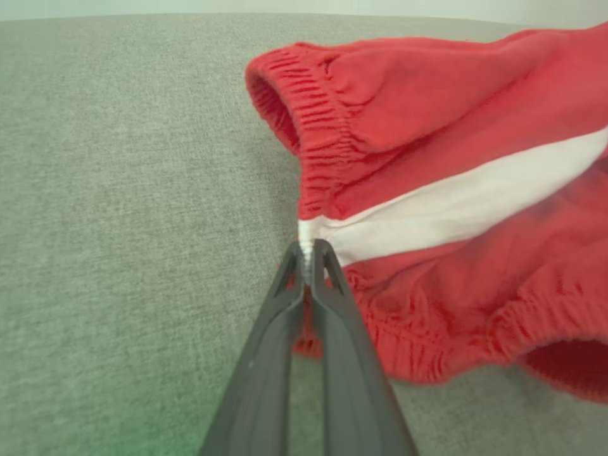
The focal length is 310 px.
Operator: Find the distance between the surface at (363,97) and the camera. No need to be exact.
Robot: It's about 0.11 m away.
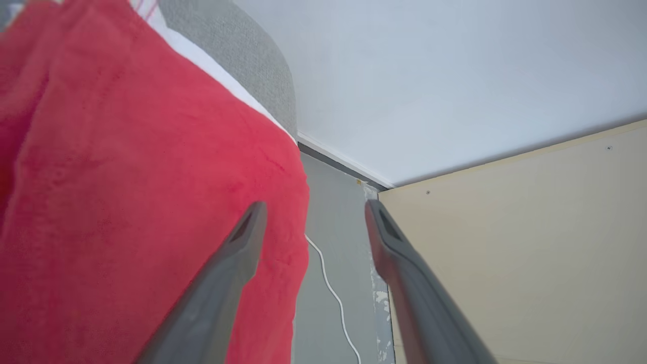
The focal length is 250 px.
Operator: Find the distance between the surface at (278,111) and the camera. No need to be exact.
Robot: It's about 0.29 m away.
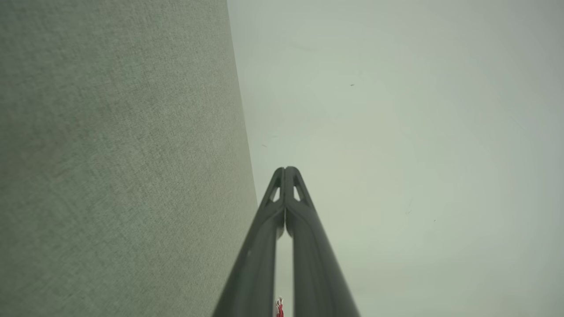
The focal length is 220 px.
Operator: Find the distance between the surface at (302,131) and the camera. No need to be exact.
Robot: It's about 0.51 m away.
